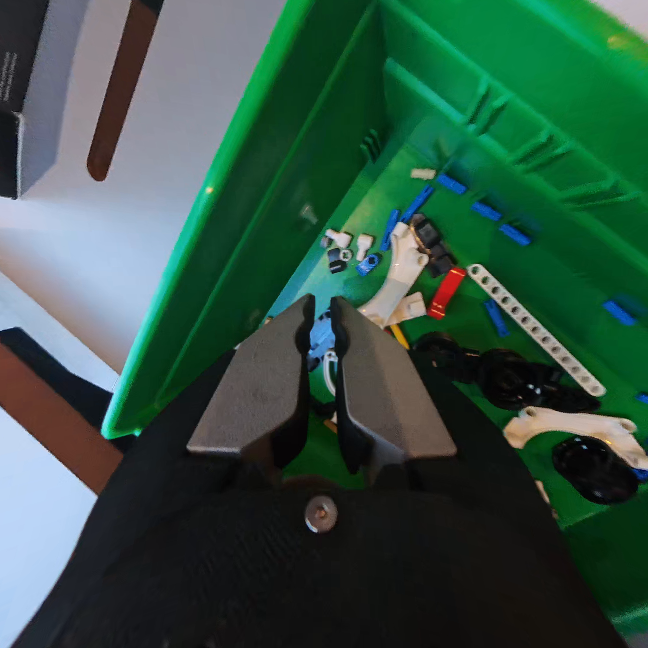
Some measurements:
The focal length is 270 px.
quick check: the spot at (231, 257) or the spot at (34, 93) closer to cam? Use a full sentence. -> Checking the spot at (231, 257) against the spot at (34, 93), the one with less depth is the spot at (231, 257).
Please tell me the depth of the spot at (301, 391) as seen from the camera. Use a full sentence. -> From the look of it, the spot at (301, 391) is 7.9cm from the camera.
does the spot at (384, 350) sit further than 5.1cm away from the lens
(Y/N) -> Y
please estimate depth for the spot at (458, 124)
Use a full sentence. -> From the lens, the spot at (458, 124) is about 10.6cm away.
Quick one: the spot at (48, 412) or the spot at (161, 111), which is farther out from the camera? Use a full sentence. -> Looking at the spot at (161, 111) and the spot at (48, 412), the one further back is the spot at (48, 412).
Measure how far the spot at (301, 391) and the spot at (48, 412) are from each other. Use a full sentence. -> The segment joining the spot at (301, 391) and the spot at (48, 412) has a length of 27.1cm.
